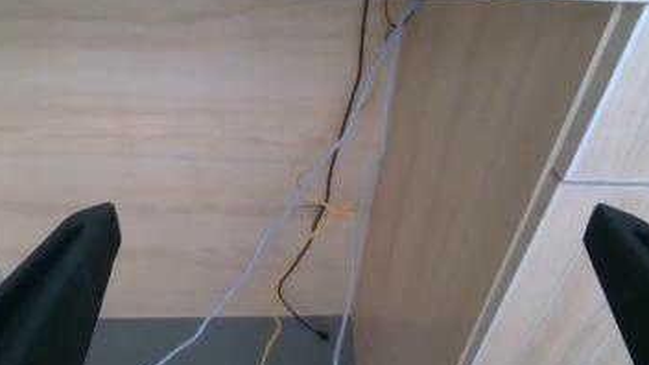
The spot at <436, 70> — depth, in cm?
71.1 centimetres or so.
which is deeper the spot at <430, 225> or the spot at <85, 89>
That would be the spot at <85, 89>.
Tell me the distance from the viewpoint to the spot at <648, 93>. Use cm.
38.5 centimetres.
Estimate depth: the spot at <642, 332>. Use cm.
About 11.1 centimetres from the camera.
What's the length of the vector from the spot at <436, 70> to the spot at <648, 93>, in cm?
Looks like 34.0 centimetres.
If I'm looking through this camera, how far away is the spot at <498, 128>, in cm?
The depth is 53.0 centimetres.
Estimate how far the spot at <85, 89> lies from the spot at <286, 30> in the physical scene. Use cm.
Best guess: 30.8 centimetres.
